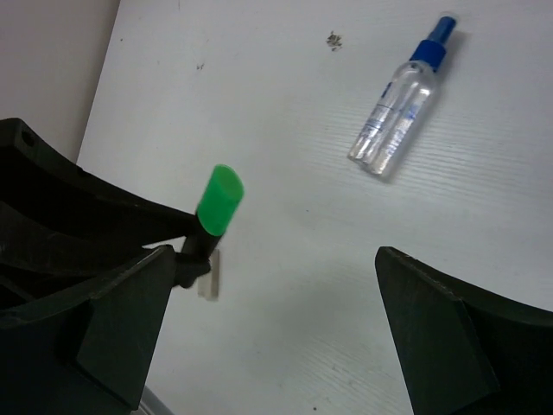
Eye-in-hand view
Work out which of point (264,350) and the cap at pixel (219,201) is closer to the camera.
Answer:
Of point (264,350) and the cap at pixel (219,201), the camera is closer to the cap at pixel (219,201).
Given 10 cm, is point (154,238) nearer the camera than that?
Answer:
No
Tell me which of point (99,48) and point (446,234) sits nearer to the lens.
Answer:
In this photo, of point (99,48) and point (446,234), the one closer to the camera is point (446,234).
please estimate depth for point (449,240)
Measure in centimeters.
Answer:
The distance between the lens and point (449,240) is 25.0 cm.
